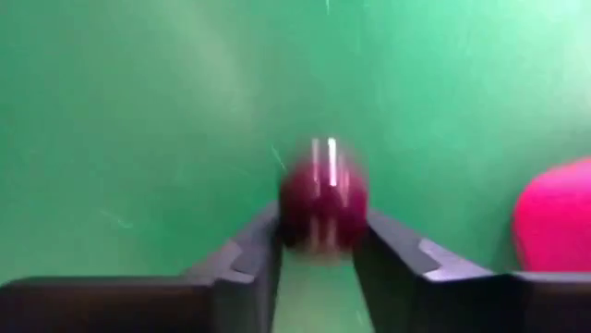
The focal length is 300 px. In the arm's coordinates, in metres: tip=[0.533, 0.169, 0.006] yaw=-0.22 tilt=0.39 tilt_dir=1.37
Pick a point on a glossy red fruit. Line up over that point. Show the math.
Glossy red fruit: pixel (321, 194)
Spot straight below the gripper: (324, 217)
Gap right in the image ≈ -0.003 m
Gap up in the image ≈ 0.010 m
Image right, in the arm's axes = (cos(yaw), sin(yaw)) = (cos(-0.22), sin(-0.22)) = (0.976, -0.218)
Image up, in the arm's axes = (-sin(yaw), cos(yaw)) = (0.218, 0.976)
Move = gap right * image right + gap up * image up = -0.003 * (0.976, -0.218) + 0.010 * (0.218, 0.976) = (-0.001, 0.010) m
Target = tip + move = (0.533, 0.169) + (-0.001, 0.010) = (0.532, 0.179) m
Distance to move = sqrt((-0.001)^2 + 0.010^2) = 0.010 m
Lined up before the move (within 0.02 m)? 0.010 < 0.02, so yes
